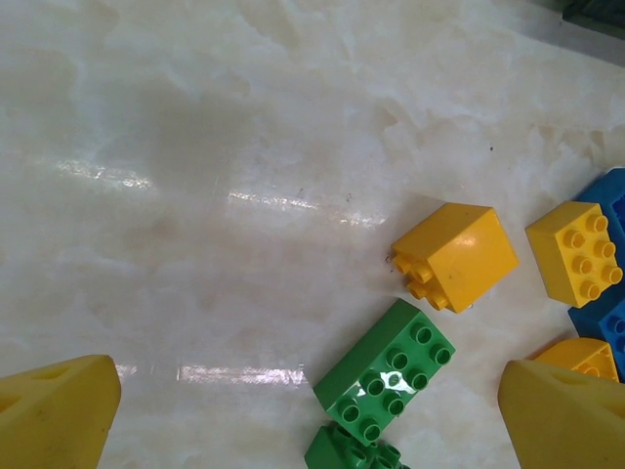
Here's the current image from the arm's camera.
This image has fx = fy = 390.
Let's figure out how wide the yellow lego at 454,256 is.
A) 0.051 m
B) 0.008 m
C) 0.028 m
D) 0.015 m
A

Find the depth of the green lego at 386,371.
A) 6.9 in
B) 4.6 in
A

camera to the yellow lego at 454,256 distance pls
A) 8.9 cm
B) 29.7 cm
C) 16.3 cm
C

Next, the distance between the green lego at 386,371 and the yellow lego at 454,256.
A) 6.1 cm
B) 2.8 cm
A

